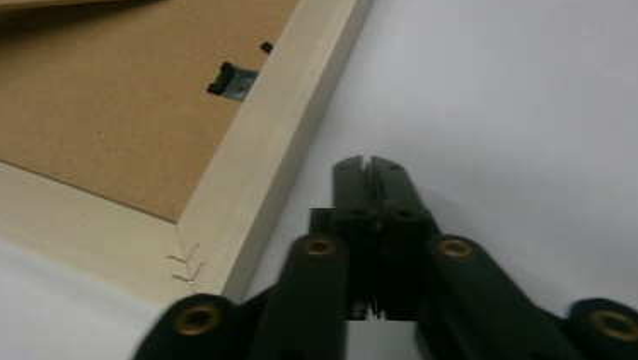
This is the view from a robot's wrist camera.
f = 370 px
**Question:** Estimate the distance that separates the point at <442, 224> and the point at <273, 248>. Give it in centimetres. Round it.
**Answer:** 6

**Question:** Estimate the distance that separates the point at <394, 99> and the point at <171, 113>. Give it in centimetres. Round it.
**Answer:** 8

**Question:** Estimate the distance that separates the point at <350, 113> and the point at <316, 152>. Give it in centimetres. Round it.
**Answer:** 2

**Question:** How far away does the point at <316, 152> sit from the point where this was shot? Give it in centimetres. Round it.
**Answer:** 14

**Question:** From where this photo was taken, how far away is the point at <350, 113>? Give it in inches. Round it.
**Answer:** 6

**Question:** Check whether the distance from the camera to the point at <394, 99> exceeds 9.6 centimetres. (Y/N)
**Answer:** Y

